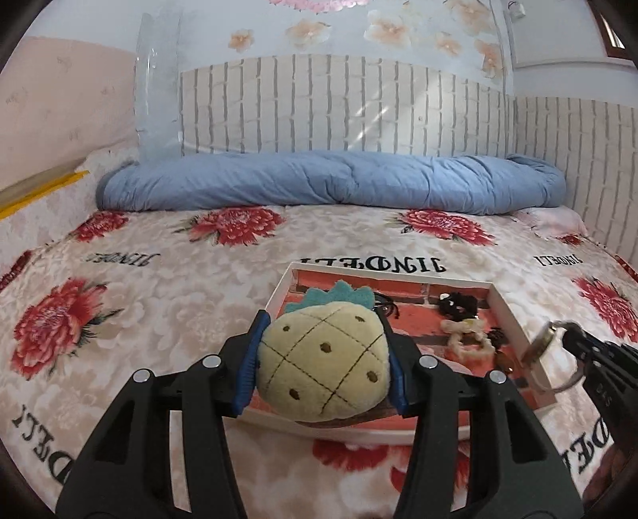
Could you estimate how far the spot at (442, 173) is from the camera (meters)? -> 0.756 m
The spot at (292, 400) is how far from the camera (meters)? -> 0.075 m
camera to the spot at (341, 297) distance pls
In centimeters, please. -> 12.2 cm
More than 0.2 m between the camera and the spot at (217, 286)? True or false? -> true
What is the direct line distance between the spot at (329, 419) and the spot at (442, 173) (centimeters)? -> 87.5 cm
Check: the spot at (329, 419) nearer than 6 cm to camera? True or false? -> false
